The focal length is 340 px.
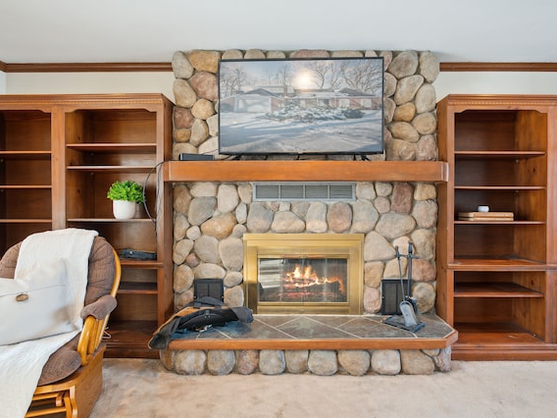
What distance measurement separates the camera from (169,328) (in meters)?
2.42

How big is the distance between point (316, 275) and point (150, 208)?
162cm

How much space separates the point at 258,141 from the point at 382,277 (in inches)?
61.1

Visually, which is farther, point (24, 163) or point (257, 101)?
point (24, 163)

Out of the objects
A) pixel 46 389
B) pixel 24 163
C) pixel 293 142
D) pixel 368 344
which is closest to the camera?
pixel 46 389

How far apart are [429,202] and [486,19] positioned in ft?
4.57

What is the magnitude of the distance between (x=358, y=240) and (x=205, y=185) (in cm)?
139

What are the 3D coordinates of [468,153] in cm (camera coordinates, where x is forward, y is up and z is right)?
(270, 45, 153)

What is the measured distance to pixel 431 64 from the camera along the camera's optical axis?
2.84 m

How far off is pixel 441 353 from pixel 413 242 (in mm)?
882

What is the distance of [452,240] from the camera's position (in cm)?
271

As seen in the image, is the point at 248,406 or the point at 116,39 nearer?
the point at 248,406

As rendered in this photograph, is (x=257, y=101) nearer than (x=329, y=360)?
No

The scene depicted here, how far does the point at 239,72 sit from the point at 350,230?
5.26 ft

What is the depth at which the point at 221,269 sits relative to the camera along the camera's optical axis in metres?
2.96

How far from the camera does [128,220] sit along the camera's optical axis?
284 cm

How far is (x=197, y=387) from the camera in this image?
2293mm

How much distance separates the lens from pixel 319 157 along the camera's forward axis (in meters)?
2.91

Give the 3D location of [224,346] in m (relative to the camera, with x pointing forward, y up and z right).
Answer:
(2.40, -0.96, -0.38)

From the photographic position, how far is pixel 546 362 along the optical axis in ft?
8.42

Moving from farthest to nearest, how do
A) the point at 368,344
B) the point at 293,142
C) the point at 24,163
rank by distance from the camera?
the point at 24,163 → the point at 293,142 → the point at 368,344

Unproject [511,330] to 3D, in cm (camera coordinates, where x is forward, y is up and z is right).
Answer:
(290, -105, 203)

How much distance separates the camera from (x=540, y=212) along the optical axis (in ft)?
8.92
